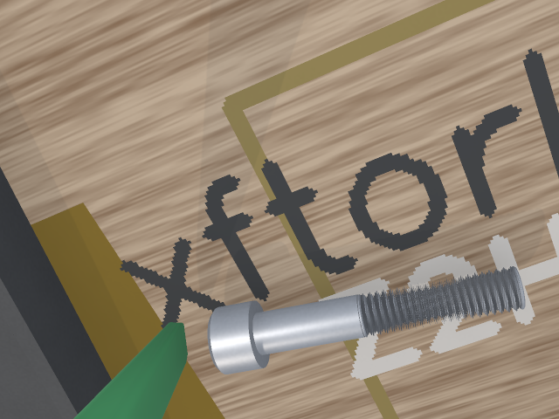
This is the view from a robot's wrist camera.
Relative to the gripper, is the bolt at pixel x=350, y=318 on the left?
yes
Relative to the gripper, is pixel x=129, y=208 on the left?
yes
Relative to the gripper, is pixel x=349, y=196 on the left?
yes
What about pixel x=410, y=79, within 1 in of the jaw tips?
no
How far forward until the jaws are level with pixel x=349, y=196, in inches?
about 0.4 in
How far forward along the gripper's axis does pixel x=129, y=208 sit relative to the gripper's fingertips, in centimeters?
about 1.0 cm
